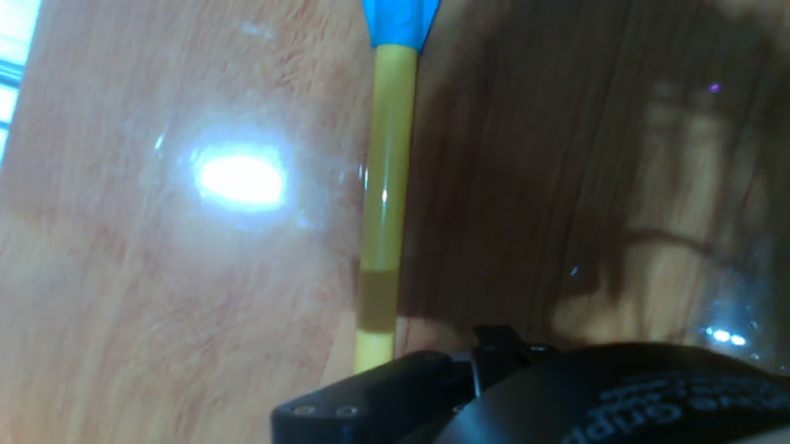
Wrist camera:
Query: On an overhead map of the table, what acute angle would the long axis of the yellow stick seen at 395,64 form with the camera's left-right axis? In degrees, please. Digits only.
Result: 86
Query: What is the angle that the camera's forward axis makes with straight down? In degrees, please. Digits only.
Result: 11
